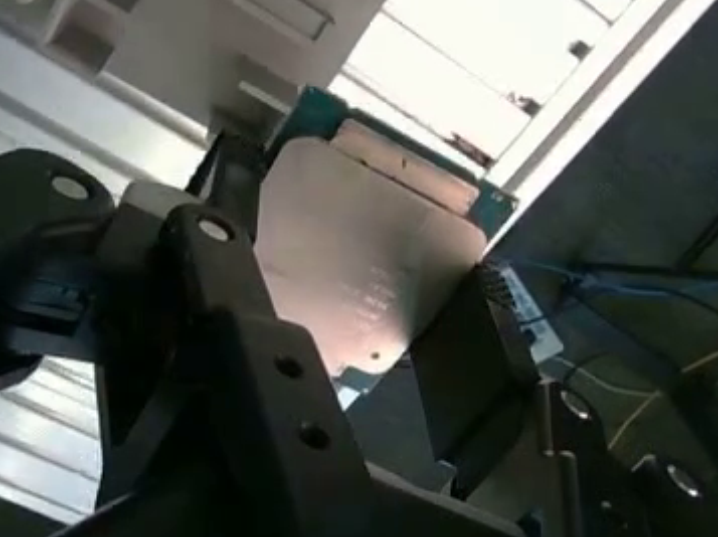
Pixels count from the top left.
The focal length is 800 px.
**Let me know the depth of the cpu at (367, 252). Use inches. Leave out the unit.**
5.8

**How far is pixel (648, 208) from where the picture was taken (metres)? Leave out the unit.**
1.437

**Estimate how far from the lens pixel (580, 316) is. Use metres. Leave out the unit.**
1.526

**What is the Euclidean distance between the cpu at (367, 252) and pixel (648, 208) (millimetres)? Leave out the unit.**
1389

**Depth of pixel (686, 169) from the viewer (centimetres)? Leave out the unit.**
140.5

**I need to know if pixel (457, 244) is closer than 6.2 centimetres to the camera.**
No.

